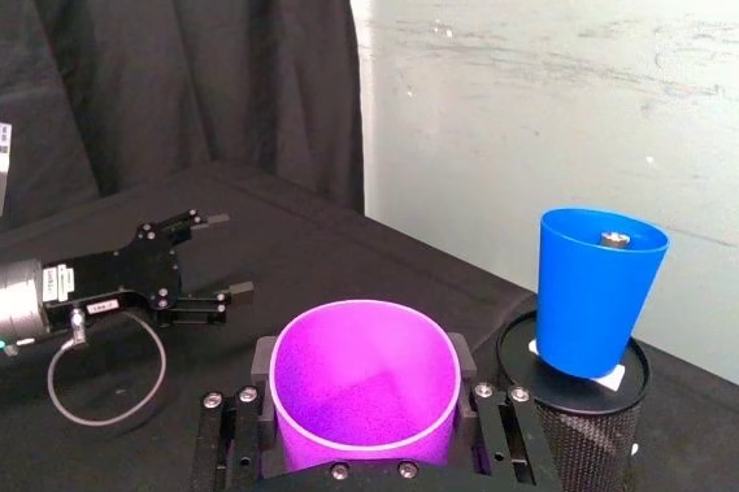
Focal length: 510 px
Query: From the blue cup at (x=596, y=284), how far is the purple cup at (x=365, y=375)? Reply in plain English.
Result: The actual distance between the blue cup at (x=596, y=284) and the purple cup at (x=365, y=375) is close to 15.7cm.
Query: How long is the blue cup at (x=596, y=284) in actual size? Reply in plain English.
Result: The real-world length of the blue cup at (x=596, y=284) comes to approximately 9.7cm.
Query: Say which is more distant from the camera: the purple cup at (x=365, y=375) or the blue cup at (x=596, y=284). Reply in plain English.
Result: Checking the purple cup at (x=365, y=375) against the blue cup at (x=596, y=284), the farther from the camera turns out to be the blue cup.
